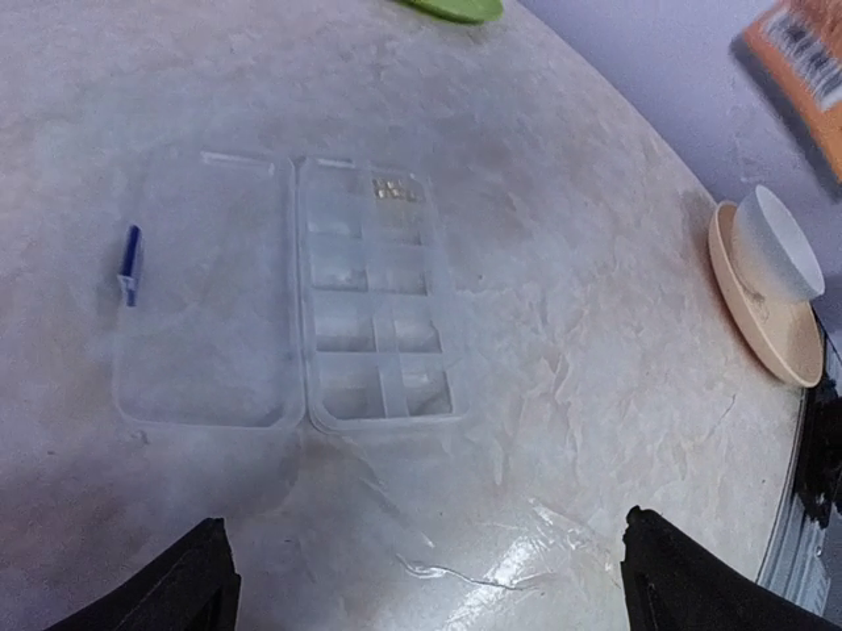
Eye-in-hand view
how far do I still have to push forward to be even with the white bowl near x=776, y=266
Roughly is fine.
0.24 meters.
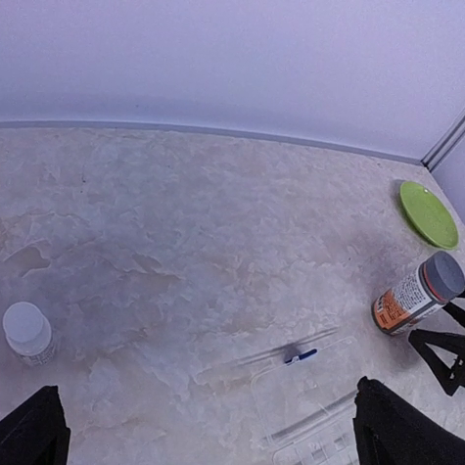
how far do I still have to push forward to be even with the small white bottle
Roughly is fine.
0.09 meters.
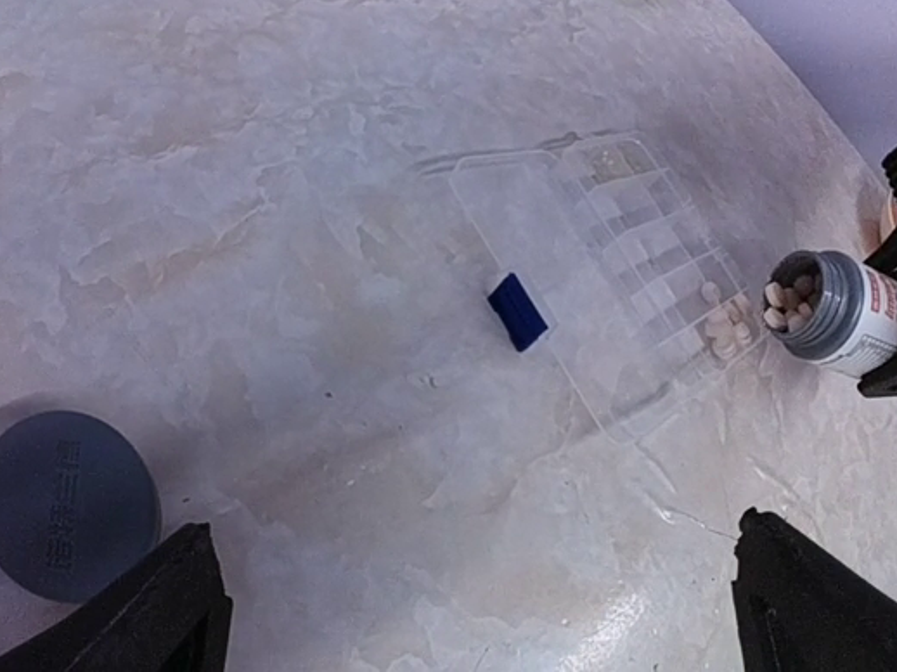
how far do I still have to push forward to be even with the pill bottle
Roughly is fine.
0.13 meters.
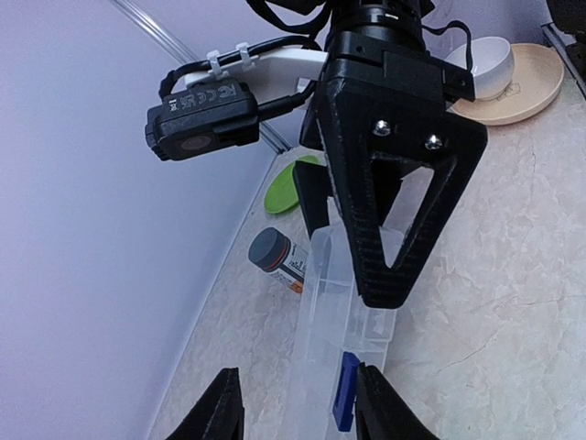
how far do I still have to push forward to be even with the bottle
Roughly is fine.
0.26 meters.
